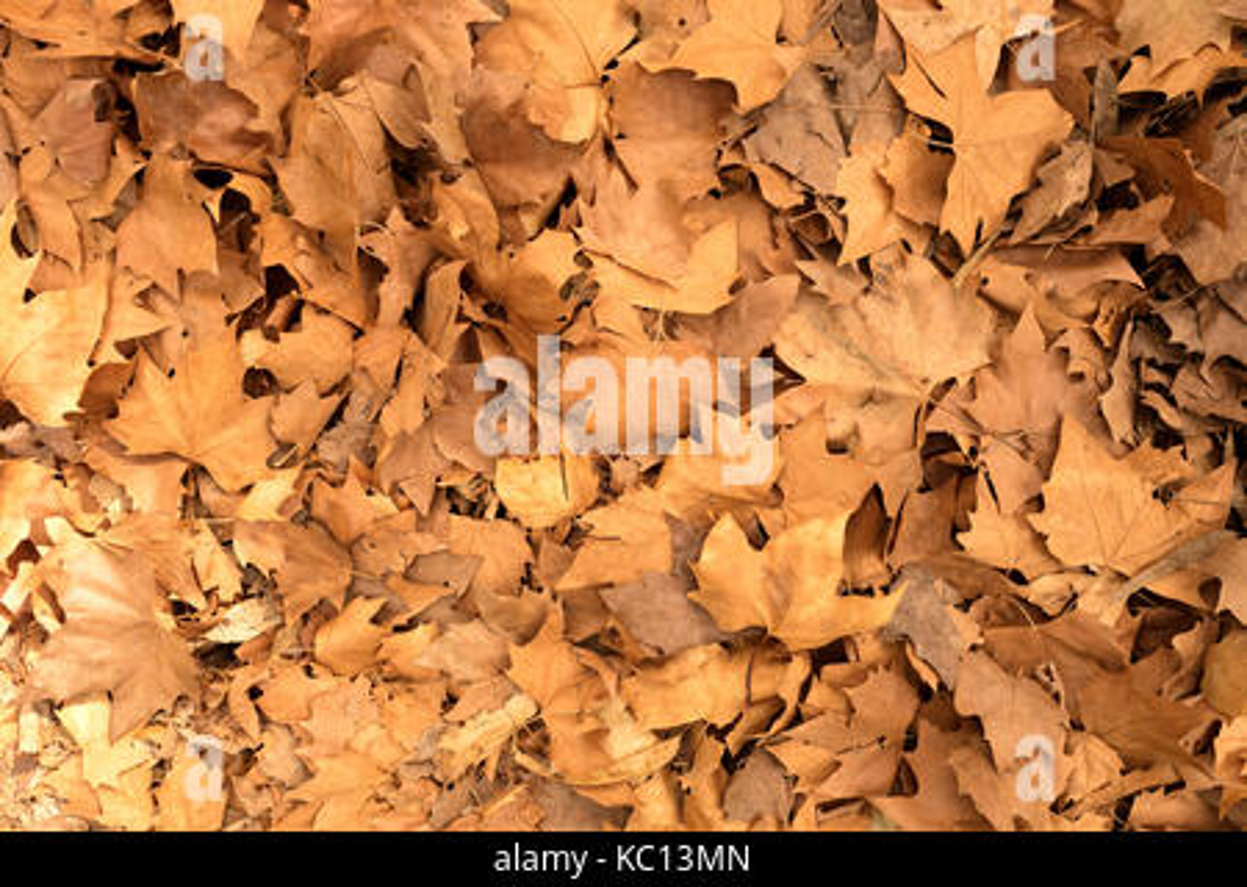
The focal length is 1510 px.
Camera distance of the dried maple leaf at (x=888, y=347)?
1140 millimetres
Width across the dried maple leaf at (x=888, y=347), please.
147 millimetres
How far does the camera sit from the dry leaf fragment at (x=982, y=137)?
1117 millimetres
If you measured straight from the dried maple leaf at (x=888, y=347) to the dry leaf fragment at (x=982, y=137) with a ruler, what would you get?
169 millimetres
